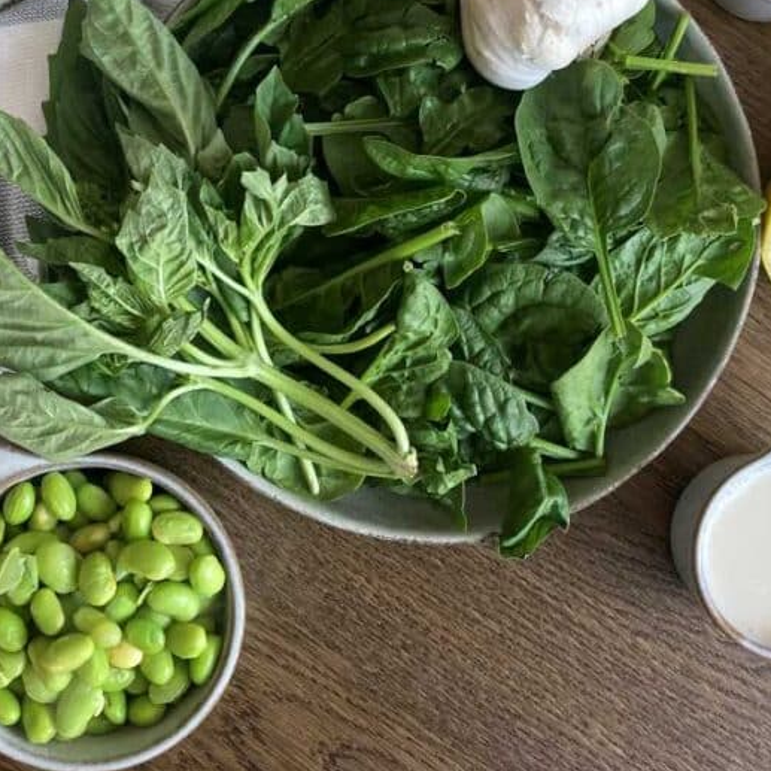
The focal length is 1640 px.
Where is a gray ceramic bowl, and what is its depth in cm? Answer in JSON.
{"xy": [624, 443], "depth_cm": 47.8}
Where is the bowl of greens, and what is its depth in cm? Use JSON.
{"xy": [352, 242], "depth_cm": 46.2}
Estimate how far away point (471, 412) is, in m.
0.45
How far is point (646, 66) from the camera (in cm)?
46.2
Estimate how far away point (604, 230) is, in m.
0.45
